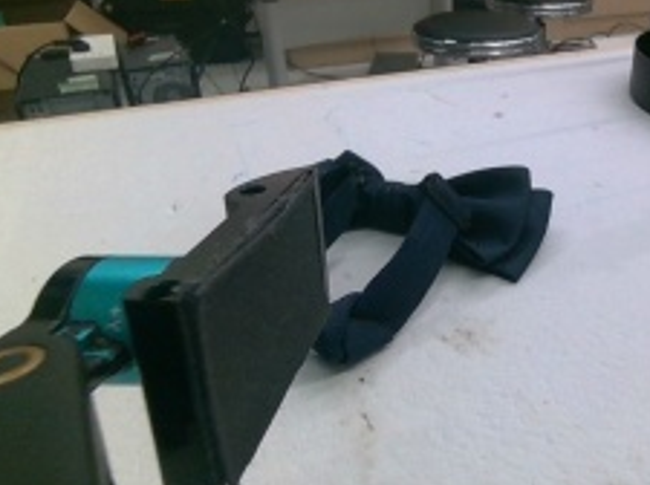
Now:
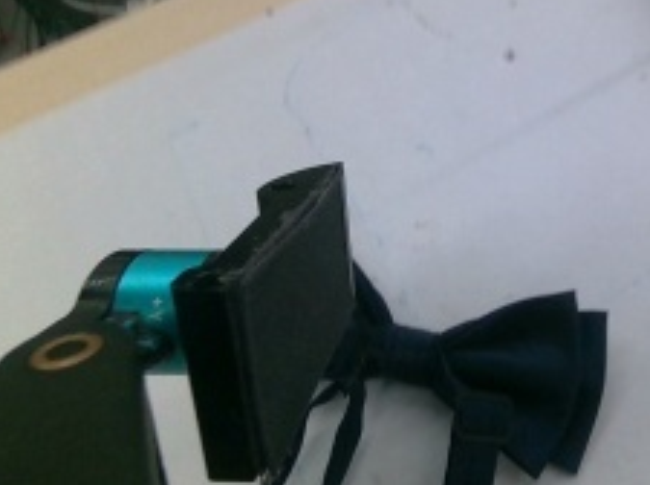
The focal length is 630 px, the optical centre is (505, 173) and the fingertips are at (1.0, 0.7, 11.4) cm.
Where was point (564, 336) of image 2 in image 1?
[516, 192]
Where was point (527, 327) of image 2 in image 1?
[487, 188]
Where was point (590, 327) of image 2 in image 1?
[538, 198]
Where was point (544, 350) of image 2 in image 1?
[499, 197]
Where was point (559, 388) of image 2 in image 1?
[508, 219]
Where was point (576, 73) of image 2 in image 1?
[545, 124]
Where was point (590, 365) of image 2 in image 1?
[534, 215]
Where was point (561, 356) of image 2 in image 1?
[513, 200]
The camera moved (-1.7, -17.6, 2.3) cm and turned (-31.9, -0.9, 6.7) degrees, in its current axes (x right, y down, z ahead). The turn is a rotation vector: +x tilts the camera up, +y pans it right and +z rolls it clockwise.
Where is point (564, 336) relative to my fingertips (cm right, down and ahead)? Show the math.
Match in image 1: (516, 192)
Lens distortion: small
Corrected for the turn = (516, 192) rotated by (31.9, 0.9, -6.7) degrees = (508, -195)
Disparity in y = -195 - 336 = -531 px
Pixels from centre = -195 - 173 = -368 px
Depth = (focal length * move down - pixels from centre * move ahead) / disparity = (630 * (-17.6) - (-368) * 2.3) / (-531) = (-11088 - (-846.4)) / (-531) = -10241.6 / (-531) = 19.3 cm
Right of the camera = (x - centre x) * depth / focal length = (564 - 505) * 19.3 / 630 = 1.8 cm
Down from the camera = (y - centre y) * depth / focal length = (336 - 173) * 19.3 / 630 = 5.0 cm
Offset = (right, down, depth) - fingertips = (1.8, 5.0, 19.3) - (1.0, 0.7, 11.4) = (0.8, 4.3, 7.9) cm
Between the fingers? no
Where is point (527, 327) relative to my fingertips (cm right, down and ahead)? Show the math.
Match in image 1: (487, 188)
Lens distortion: small
Corrected for the turn = (487, 188) rotated by (31.9, 0.9, -6.7) degrees = (474, -196)
Disparity in y = -196 - 327 = -523 px
Pixels from centre = -196 - 173 = -369 px
Depth = (focal length * move down - pixels from centre * move ahead) / disparity = (630 * (-17.6) - (-369) * 2.3) / (-523) = (-11088 - (-848.7)) / (-523) = -10239.3 / (-523) = 19.6 cm
Right of the camera = (x - centre x) * depth / focal length = (527 - 505) * 19.6 / 630 = 0.7 cm
Down from the camera = (y - centre y) * depth / focal length = (327 - 173) * 19.6 / 630 = 4.8 cm
Offset = (right, down, depth) - fingertips = (0.7, 4.8, 19.6) - (1.0, 0.7, 11.4) = (-0.3, 4.1, 8.2) cm
Between the fingers? no
